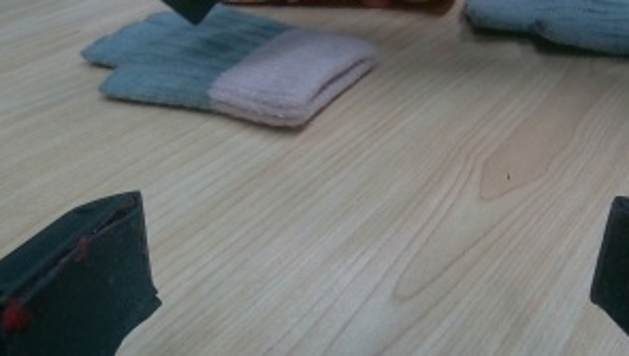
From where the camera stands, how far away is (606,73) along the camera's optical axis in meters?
0.25

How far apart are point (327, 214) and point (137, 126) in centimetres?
11.0

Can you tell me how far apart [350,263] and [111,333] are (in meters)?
0.09

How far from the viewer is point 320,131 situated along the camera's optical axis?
21.7 centimetres

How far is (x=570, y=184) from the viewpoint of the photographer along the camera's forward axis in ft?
0.60

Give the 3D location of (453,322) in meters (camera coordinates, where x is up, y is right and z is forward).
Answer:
(-0.044, 0.042, 0.138)

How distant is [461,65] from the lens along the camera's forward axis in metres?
0.26

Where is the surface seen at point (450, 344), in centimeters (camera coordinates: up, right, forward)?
(-4.9, 4.0, 13.2)

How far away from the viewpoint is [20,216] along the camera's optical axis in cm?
18.2

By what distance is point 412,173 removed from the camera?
0.19 meters

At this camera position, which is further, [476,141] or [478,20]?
[478,20]

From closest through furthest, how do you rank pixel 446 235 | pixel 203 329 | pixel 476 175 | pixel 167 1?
1. pixel 203 329
2. pixel 446 235
3. pixel 476 175
4. pixel 167 1

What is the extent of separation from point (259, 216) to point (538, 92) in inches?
6.27

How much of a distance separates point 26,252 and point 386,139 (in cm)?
16.2

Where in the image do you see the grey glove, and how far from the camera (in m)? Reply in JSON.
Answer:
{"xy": [229, 69], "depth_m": 0.237}

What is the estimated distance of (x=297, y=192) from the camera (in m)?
0.18

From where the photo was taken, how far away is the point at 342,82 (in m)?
0.24

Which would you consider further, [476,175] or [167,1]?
[167,1]
